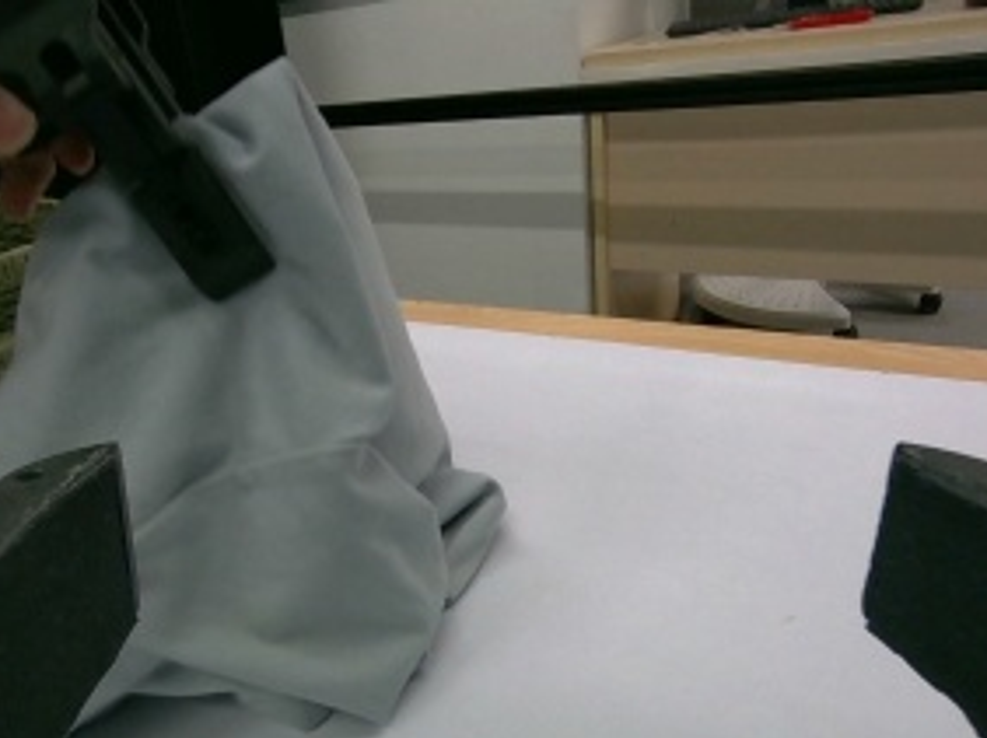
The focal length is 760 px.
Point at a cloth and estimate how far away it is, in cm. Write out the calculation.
Pixel: (313, 526)
Endpoints: (84, 189), (346, 711)
Size in pixels = √((346 − 84)² + (711 − 189)²) = 584 px
Real size ≈ 17.9 cm
Depth = focal length × real size / size in pixels = 760 × 17.9 / 584 = 23.3 cm
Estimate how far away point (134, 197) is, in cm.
20.9
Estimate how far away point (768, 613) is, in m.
0.268
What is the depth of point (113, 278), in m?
0.224
